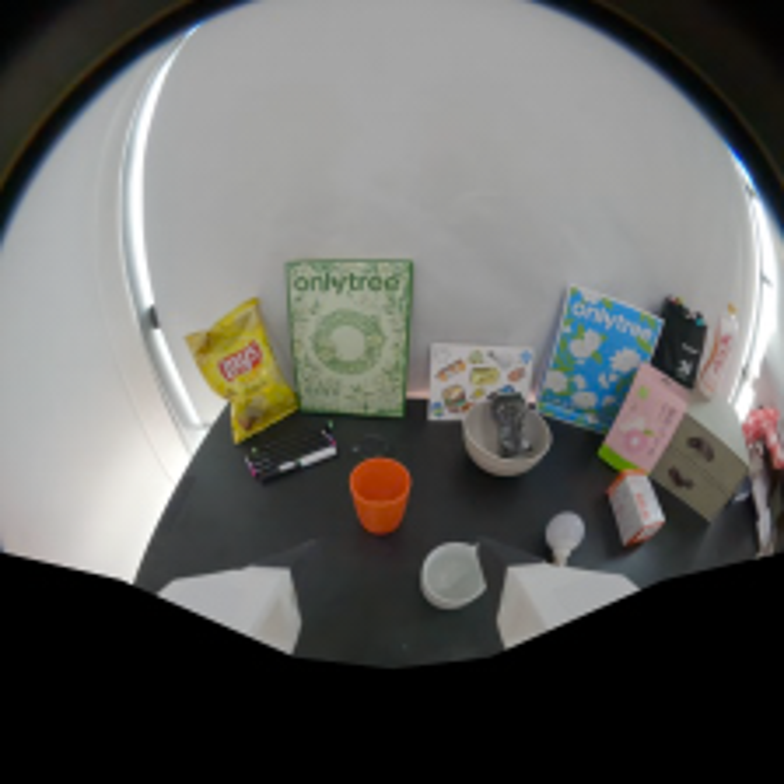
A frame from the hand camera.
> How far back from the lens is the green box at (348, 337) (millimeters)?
511 mm
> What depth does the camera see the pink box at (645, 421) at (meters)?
0.408 m
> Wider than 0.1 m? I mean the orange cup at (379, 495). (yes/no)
no
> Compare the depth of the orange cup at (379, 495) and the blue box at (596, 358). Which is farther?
the blue box
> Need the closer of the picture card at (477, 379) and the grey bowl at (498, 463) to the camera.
the grey bowl
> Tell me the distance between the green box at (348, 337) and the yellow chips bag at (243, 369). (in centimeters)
19.5 cm
